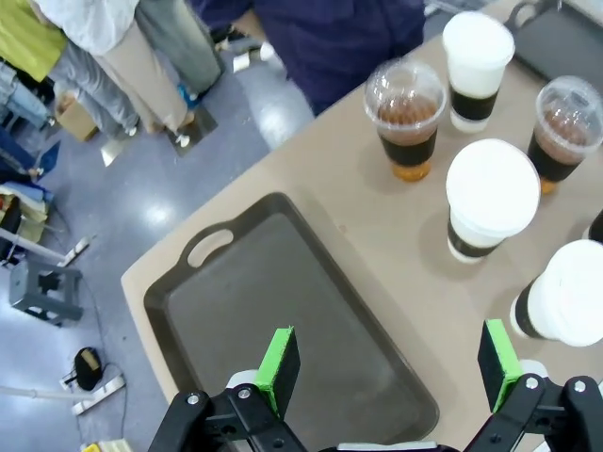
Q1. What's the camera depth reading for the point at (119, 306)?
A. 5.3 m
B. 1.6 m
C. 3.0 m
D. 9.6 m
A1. B

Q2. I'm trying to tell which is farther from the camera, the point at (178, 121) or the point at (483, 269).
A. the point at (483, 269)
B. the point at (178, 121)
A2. B

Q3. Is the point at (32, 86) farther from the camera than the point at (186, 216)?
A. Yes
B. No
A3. A

